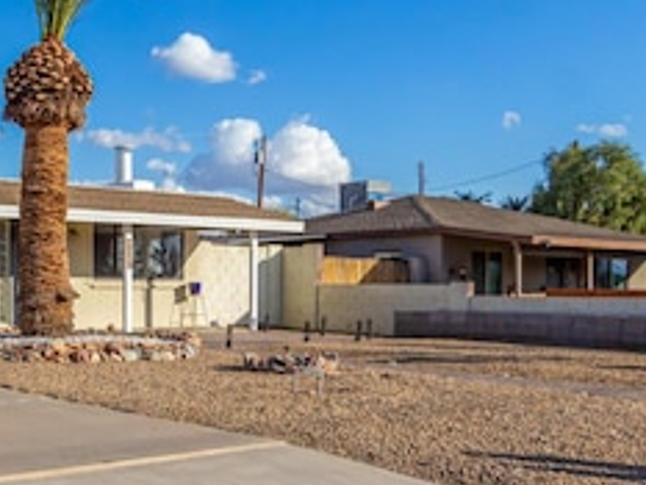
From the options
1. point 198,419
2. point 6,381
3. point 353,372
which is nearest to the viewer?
point 198,419

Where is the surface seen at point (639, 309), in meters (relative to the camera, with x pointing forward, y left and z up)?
(21.02, -6.07, -1.38)

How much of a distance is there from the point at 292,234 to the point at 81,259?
5.71 m

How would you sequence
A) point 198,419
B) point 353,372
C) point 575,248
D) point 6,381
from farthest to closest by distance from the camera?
1. point 575,248
2. point 353,372
3. point 6,381
4. point 198,419

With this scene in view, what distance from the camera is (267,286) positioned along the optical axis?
2775cm

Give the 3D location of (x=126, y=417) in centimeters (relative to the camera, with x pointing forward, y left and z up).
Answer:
(922, 192, -172)

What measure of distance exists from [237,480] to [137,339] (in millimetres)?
9327

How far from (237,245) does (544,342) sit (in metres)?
9.10

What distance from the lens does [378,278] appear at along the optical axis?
28.2 meters

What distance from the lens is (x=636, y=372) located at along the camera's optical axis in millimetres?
15587

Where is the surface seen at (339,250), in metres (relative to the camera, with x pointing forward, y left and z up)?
(30.80, -0.40, -0.28)

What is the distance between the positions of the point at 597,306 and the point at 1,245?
43.2 ft

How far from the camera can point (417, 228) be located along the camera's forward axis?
2817 centimetres

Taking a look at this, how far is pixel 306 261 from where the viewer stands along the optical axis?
27400 millimetres

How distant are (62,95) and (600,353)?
10.9m

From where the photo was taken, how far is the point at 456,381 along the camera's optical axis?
13283 millimetres

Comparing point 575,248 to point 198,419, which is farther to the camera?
point 575,248

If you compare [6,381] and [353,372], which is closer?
[6,381]

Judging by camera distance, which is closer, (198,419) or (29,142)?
(198,419)

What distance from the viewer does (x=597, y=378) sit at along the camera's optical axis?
14732mm

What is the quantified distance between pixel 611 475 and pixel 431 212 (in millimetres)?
22479

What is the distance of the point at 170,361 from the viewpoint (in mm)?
14815

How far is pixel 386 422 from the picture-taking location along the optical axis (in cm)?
940
